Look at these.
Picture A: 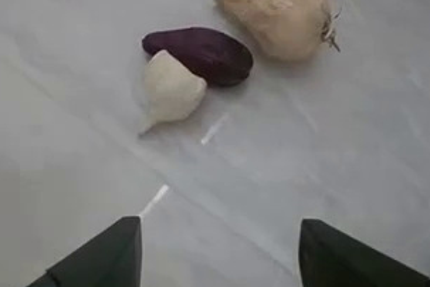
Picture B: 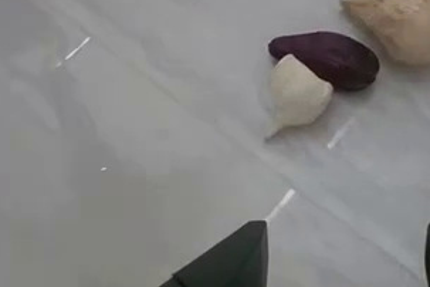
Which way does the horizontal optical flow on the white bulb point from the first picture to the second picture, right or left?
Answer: right
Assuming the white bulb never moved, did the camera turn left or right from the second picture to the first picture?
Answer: right
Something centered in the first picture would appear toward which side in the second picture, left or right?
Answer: right
